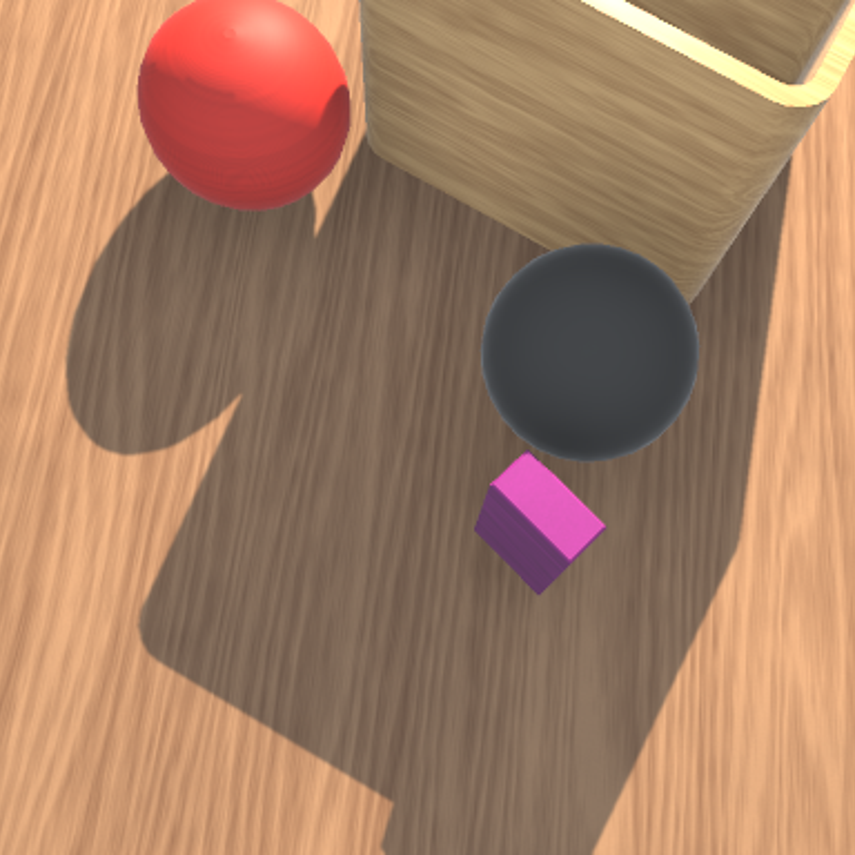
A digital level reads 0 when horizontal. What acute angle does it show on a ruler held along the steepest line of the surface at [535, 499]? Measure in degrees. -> 0
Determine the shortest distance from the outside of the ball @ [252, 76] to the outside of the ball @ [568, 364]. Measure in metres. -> 0.071
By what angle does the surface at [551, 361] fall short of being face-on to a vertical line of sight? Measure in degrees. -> 39
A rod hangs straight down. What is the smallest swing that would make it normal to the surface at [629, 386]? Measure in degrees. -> 38
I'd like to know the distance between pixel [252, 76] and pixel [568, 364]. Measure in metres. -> 0.125
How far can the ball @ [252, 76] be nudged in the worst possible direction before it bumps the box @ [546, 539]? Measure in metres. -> 0.116
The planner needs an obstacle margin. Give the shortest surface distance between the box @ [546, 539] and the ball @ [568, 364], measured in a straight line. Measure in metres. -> 0.012
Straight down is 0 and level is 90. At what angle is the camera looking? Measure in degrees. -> 18
